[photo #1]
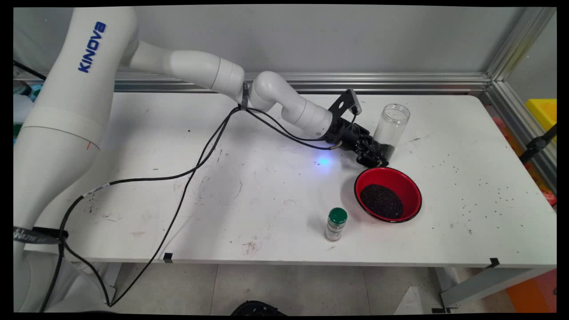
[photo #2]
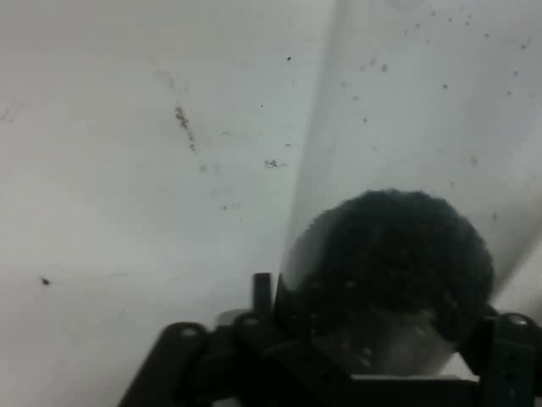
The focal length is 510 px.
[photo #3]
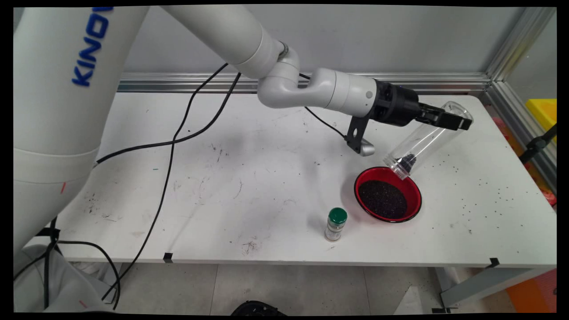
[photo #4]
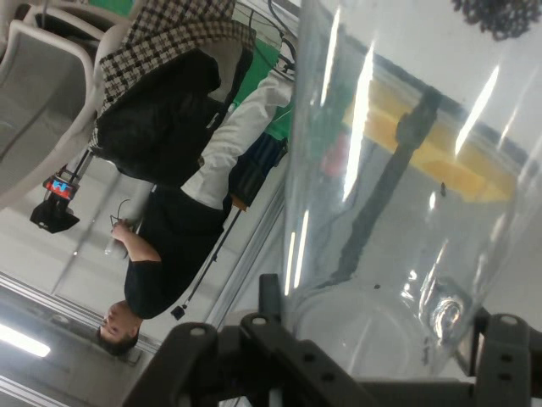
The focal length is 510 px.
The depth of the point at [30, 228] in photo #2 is 22.6 cm.
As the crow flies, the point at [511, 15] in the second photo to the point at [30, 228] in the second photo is 40.4 cm.
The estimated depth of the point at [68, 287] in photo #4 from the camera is 387.1 cm.
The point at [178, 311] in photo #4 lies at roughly 391.4 cm from the camera.
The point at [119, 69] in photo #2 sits 31.8 cm from the camera.
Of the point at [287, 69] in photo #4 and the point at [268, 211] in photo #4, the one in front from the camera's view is the point at [287, 69] in photo #4.
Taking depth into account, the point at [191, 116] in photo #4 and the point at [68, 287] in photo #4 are 307.8 cm apart.
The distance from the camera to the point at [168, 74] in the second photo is 32.0 cm.
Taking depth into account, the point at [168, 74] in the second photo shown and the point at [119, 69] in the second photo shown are 2.9 cm apart.
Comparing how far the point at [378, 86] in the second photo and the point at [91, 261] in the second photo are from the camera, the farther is the point at [378, 86] in the second photo.
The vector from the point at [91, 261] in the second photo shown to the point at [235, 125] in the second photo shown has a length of 11.6 cm.
